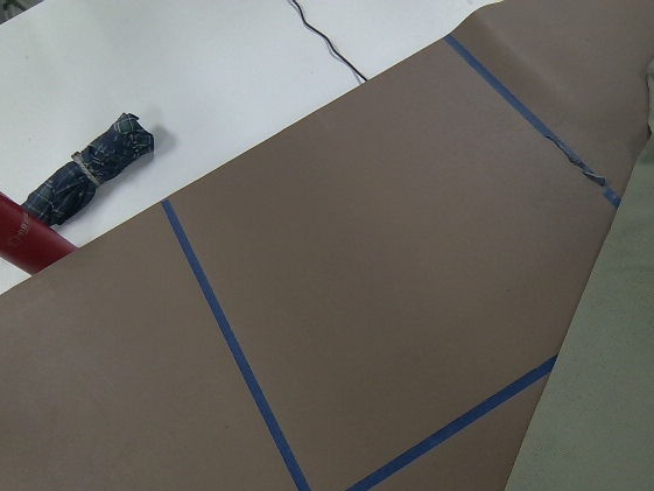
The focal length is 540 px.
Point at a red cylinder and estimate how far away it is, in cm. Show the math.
Pixel: (23, 242)
Opposite edges: (4, 258), (33, 218)
Apparent span = √((33 − 4)² + (258 − 218)²) = 49 px
True span ≈ 5.8 cm
Distance from the camera = focal length × true span / apparent span = 540 × 5.8 / 49 = 63.9 cm
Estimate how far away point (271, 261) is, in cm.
58.1
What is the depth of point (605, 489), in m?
0.438
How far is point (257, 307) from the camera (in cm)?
56.2
